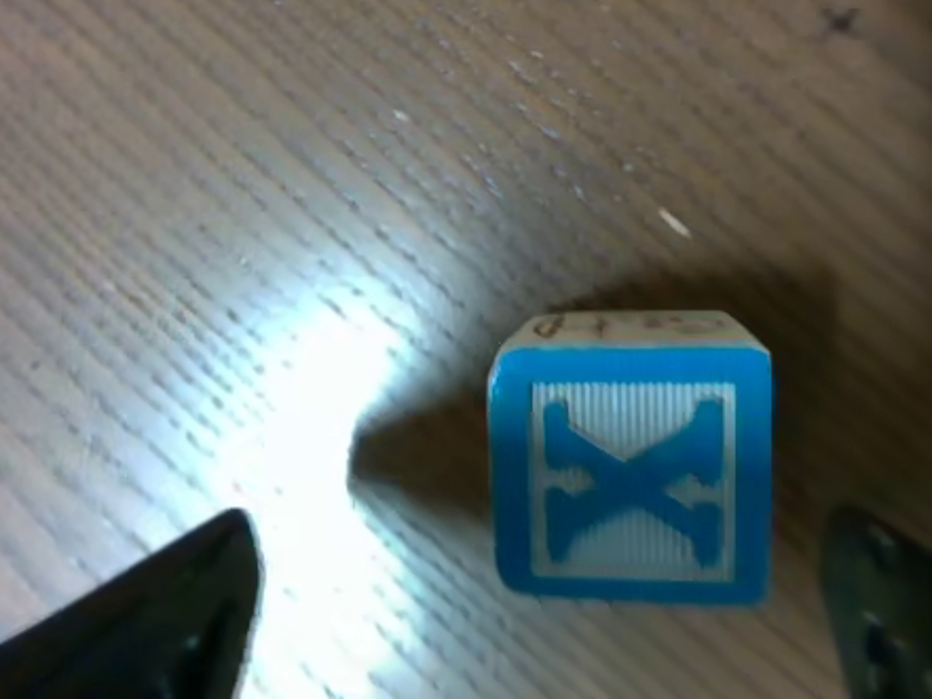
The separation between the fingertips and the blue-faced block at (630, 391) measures four centimetres.
